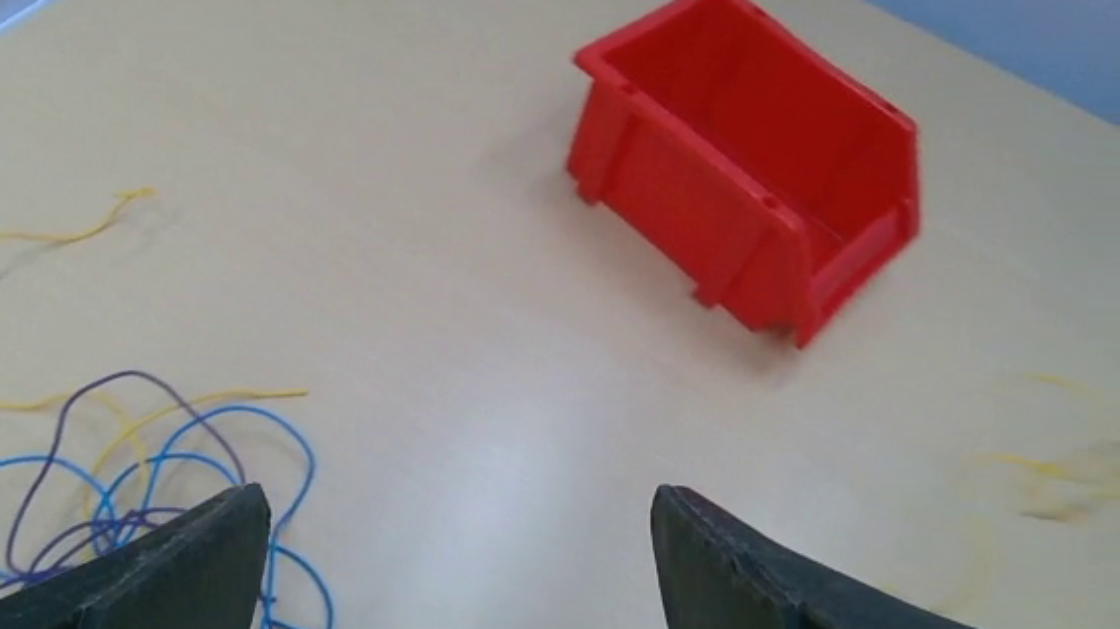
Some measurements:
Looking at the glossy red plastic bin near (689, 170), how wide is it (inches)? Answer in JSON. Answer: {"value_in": 5.1}
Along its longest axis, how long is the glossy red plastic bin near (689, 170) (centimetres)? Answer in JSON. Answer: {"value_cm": 18.8}
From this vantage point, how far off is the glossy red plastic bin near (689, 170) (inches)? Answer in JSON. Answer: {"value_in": 14.9}
